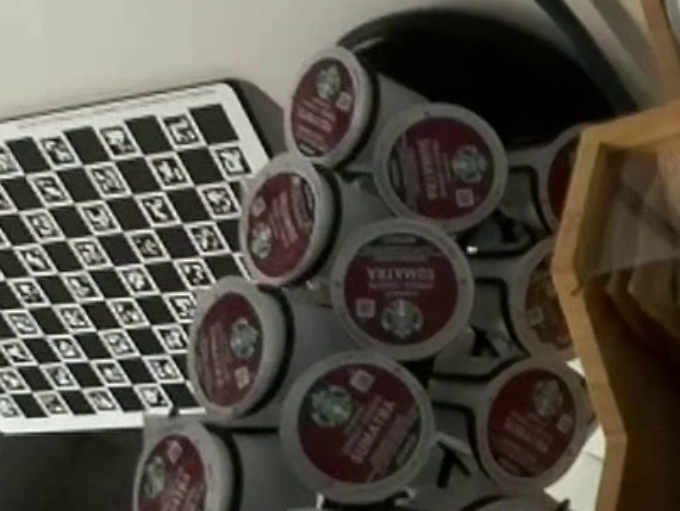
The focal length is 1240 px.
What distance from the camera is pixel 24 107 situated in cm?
69.5

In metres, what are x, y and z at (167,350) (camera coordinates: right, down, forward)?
(-0.096, 0.056, 0.753)

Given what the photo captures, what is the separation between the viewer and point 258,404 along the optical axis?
1.476ft

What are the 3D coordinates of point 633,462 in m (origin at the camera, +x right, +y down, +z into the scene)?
(0.084, 0.060, 0.350)

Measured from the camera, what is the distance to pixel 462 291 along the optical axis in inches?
17.85

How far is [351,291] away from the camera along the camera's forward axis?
17.83 inches

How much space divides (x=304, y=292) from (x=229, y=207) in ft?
0.649

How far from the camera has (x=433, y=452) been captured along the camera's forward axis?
45.3 centimetres

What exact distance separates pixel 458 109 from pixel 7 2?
24.4 centimetres

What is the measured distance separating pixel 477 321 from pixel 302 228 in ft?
0.241

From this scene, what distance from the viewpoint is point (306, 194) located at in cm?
48.7

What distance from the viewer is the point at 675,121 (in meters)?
0.358

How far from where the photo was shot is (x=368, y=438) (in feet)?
1.373

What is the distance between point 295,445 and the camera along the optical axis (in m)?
0.422

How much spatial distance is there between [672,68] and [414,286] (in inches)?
4.69

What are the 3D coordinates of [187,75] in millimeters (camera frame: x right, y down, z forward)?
(-68, -83, 634)
